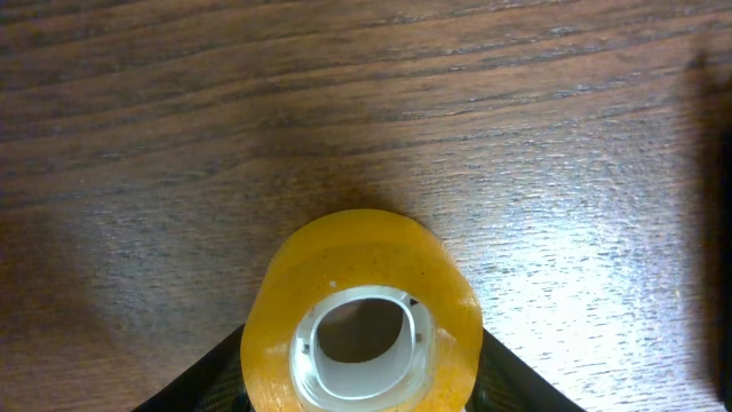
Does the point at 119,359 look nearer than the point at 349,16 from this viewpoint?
No

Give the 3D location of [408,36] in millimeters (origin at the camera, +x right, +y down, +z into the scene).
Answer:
(10, -35, 76)

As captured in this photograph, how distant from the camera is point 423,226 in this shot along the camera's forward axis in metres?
0.090

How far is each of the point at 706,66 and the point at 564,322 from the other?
2.71 inches

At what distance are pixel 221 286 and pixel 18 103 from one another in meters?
0.058

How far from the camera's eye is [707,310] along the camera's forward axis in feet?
0.336

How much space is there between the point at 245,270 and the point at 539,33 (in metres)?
0.085

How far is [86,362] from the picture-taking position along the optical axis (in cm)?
9.8

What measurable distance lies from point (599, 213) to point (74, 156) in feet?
0.404

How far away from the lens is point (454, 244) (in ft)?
0.302

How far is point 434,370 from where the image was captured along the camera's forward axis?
0.079 m

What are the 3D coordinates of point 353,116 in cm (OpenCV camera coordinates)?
(-0.2, -1.9, 8.1)

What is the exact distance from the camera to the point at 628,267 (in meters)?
0.097

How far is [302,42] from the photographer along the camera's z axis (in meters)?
0.076

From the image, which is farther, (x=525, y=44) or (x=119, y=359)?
(x=119, y=359)

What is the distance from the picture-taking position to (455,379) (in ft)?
0.258

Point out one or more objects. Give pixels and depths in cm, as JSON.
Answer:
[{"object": "yellow roll", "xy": [360, 263], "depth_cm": 7.1}]
